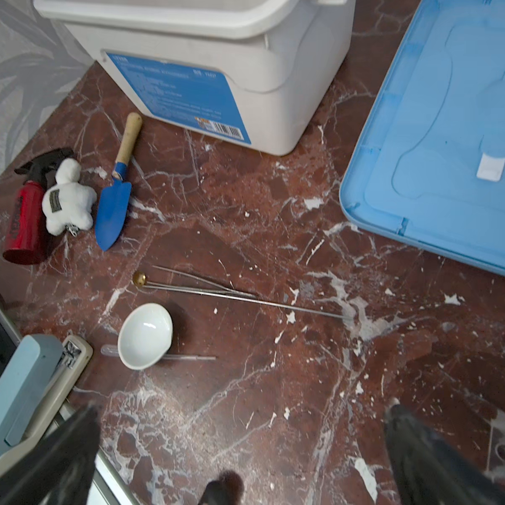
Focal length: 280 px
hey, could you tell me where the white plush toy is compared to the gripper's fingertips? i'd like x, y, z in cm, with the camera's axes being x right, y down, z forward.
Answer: (-23.4, -12.0, 29.9)
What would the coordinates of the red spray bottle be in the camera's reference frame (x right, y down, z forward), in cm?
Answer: (-29.2, -1.5, 39.2)
